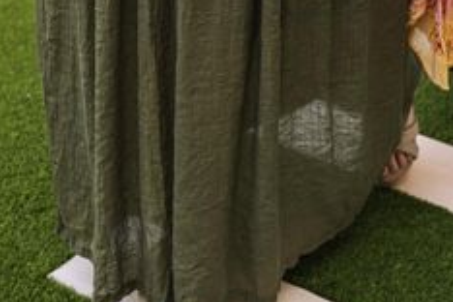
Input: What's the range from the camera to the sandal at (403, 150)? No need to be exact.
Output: About 2.8 m.
